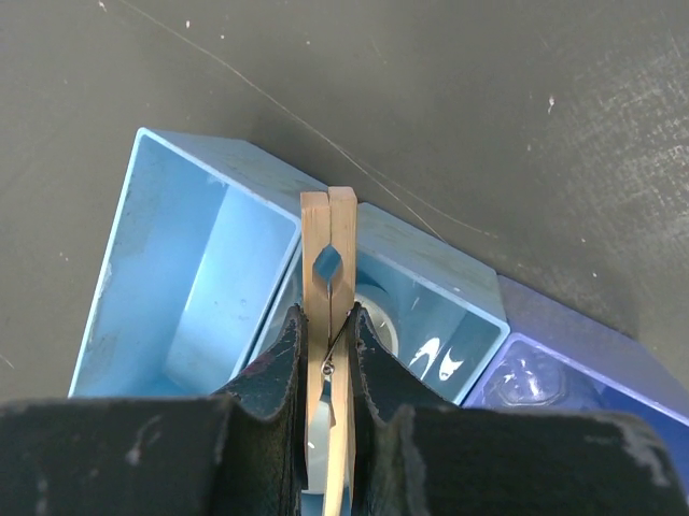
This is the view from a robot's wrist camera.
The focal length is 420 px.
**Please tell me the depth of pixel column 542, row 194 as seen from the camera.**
7.3 in

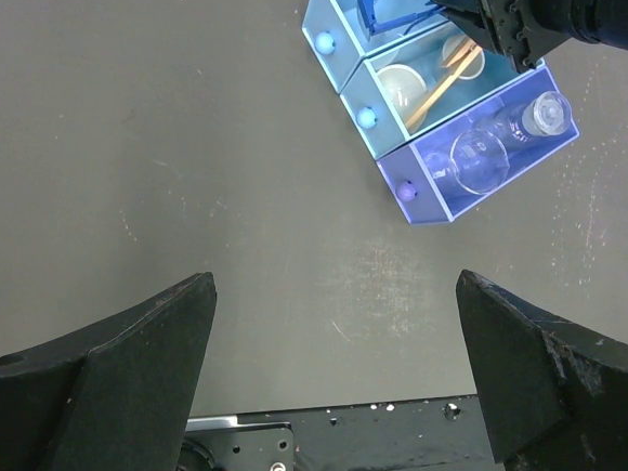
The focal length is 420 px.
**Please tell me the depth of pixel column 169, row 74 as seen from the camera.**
14.9 in

